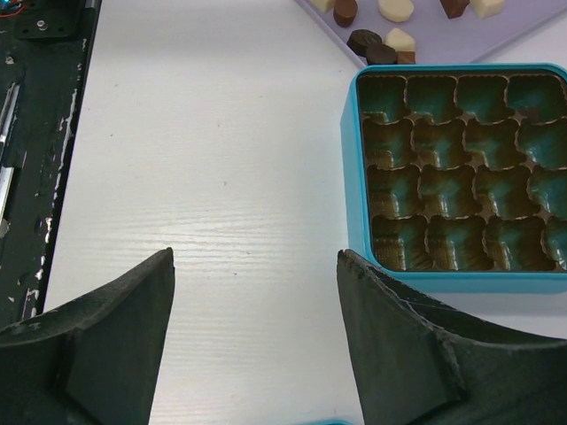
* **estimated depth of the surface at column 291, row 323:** 30.8 cm
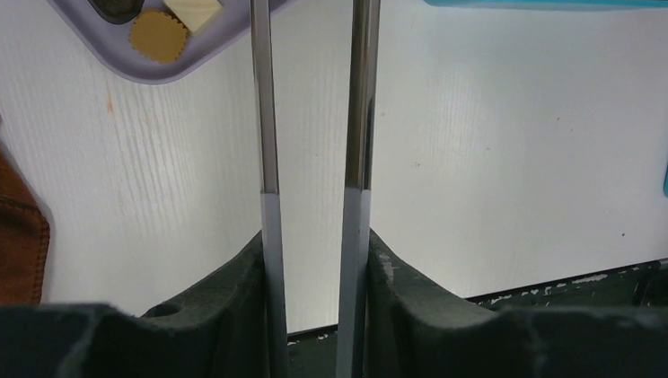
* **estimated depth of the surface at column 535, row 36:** 30.1 cm
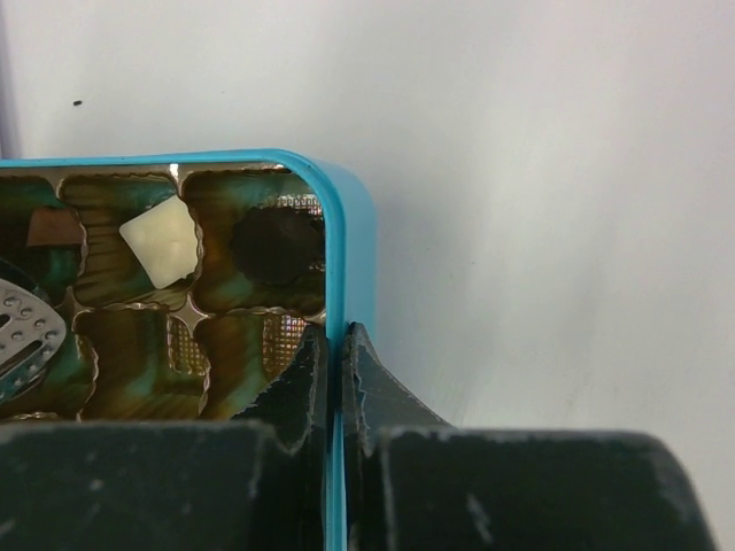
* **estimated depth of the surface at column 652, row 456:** 3.4 cm
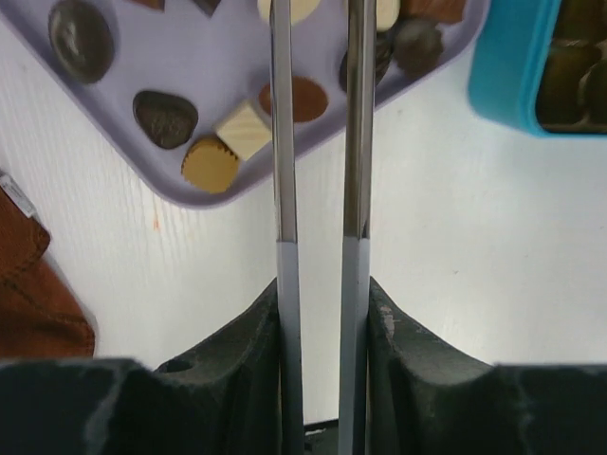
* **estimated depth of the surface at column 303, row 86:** 21.9 cm
